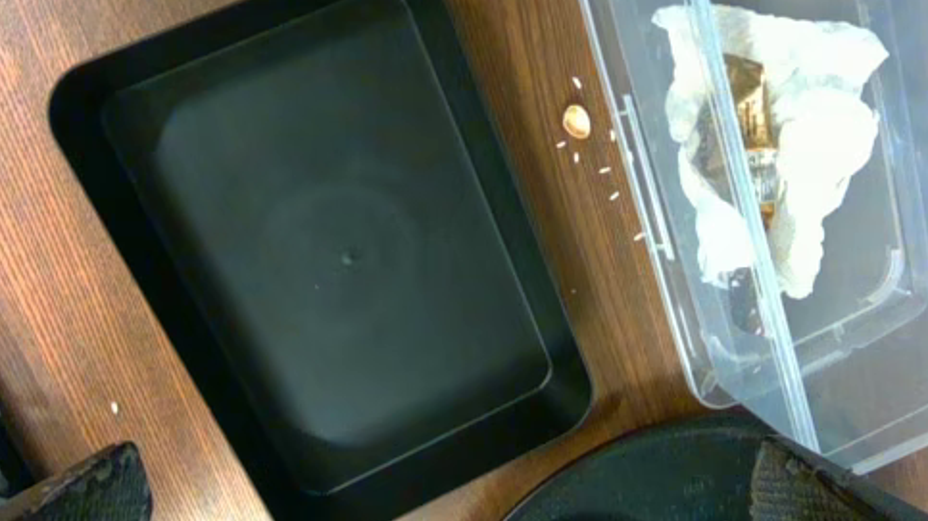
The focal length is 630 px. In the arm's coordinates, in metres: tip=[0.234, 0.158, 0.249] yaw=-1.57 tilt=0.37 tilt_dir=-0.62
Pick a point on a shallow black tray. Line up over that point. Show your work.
Shallow black tray: pixel (275, 137)
Where the gripper would land: (352, 240)
Gap right in the image ≈ -0.039 m
Gap up in the image ≈ 0.056 m
Image right, in the arm's axes = (cos(yaw), sin(yaw)) = (cos(-1.57), sin(-1.57)) = (0.001, -1.000)
Image up, in the arm's axes = (-sin(yaw), cos(yaw)) = (1.000, 0.001)
Move = gap right × image right + gap up × image up = -0.039 × (0.001, -1.000) + 0.056 × (1.000, 0.001) = (0.056, 0.039) m
Target = tip + move = (0.234, 0.158) + (0.056, 0.039) = (0.290, 0.197) m
Length of the move = √(0.056² + 0.039²) = 0.068 m
Lined up already (within 0.02 m)? 0.068 ≥ 0.02, so no
